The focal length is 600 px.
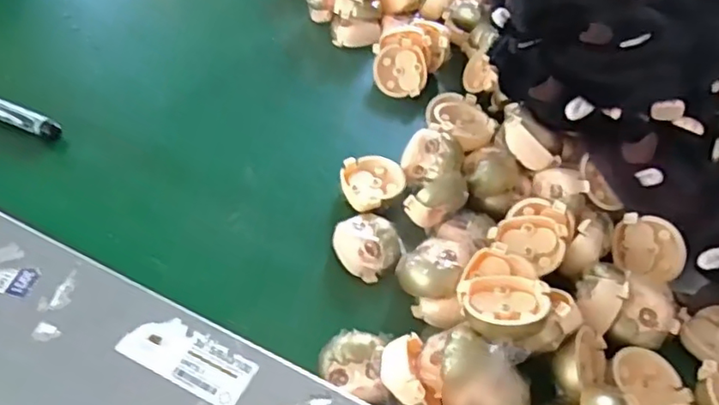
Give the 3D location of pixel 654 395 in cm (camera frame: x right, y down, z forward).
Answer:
(17.9, 11.7, 36.6)

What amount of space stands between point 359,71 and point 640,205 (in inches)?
10.79

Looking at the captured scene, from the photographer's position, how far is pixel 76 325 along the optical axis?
0.361 m

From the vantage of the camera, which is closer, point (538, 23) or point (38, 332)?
point (38, 332)

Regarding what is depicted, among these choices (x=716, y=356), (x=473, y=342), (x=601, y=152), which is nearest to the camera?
(x=473, y=342)

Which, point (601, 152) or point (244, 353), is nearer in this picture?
point (244, 353)

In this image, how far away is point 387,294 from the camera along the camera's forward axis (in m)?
0.418

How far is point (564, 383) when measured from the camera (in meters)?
0.352

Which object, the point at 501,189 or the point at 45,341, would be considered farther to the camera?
the point at 501,189

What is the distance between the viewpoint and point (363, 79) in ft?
1.839

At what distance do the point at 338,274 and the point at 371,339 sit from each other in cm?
6.9

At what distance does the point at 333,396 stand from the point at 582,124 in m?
0.256

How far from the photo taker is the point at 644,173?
0.419 m

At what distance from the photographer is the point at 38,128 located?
47.8 centimetres

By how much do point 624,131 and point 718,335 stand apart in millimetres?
147

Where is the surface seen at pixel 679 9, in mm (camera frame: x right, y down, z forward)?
(219, -132, 411)

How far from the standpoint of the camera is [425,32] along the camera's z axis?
544mm

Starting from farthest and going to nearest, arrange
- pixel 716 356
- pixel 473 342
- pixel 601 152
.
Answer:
pixel 601 152 → pixel 716 356 → pixel 473 342

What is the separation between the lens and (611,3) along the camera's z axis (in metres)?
0.389

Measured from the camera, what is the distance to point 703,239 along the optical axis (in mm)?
397

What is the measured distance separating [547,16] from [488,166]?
0.375ft

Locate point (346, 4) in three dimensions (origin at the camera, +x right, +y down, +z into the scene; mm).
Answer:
(-13, -187, 569)

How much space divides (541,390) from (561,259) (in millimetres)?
88
